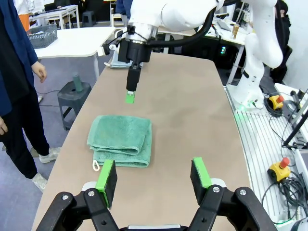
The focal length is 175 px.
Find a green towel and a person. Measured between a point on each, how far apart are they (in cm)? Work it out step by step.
Green towel: pixel (121, 146), depth ≈ 49.8 cm
Person: pixel (17, 82), depth ≈ 65.0 cm
Gap in the image plane ≈ 62.2 cm
Depth gap = 65.0 − 49.8 = 15.2 cm
Straight-line distance = √(gap in the image plane² + depth gap²) = √(62.2² + 15.2²) = 64.0 cm
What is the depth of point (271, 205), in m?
0.525
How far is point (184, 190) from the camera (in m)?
0.441
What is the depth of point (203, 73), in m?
0.864
